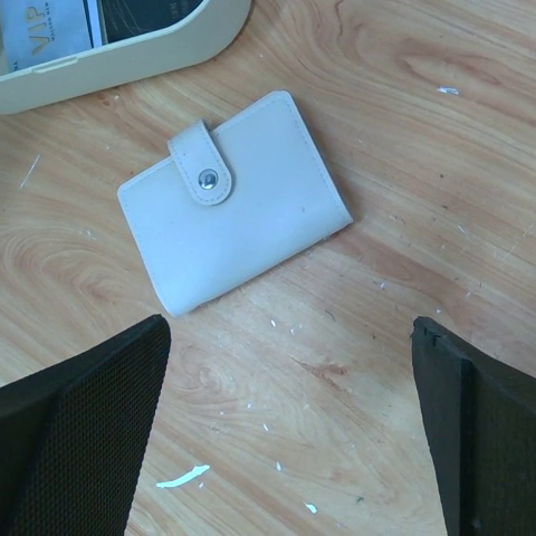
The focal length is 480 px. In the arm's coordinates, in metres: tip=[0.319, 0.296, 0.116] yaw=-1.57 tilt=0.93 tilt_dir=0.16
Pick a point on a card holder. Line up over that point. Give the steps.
Card holder: at (236, 203)
Spot straight below the gripper: (337, 313)
Gap right in the image ≈ -0.047 m
Gap up in the image ≈ 0.053 m
Image right, in the arm's axes = (cos(yaw), sin(yaw)) = (cos(-1.57), sin(-1.57)) = (0.001, -1.000)
Image up, in the arm's axes = (-sin(yaw), cos(yaw)) = (1.000, 0.001)
Move = gap right × image right + gap up × image up = -0.047 × (0.001, -1.000) + 0.053 × (1.000, 0.001) = (0.053, 0.047) m
Goal = tip + move = (0.319, 0.296) + (0.053, 0.047) = (0.372, 0.343) m
Distance to move = √(0.053² + 0.047²) = 0.071 m
Lined up before moving (within 0.02 m)? 0.071 ≥ 0.02, so no
